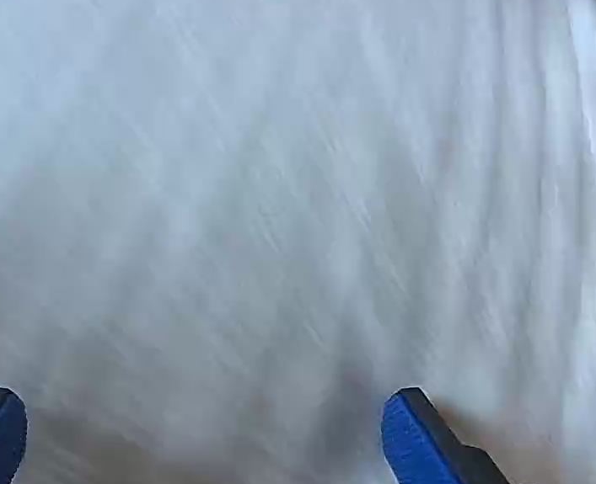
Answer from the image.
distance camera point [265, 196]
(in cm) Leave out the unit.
14.7
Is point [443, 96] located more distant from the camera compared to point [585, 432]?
Yes
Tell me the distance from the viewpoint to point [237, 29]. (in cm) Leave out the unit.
16.9
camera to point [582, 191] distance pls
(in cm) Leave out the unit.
15.9
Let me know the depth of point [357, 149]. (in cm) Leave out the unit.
15.4
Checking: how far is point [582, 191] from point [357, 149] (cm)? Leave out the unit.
8.1
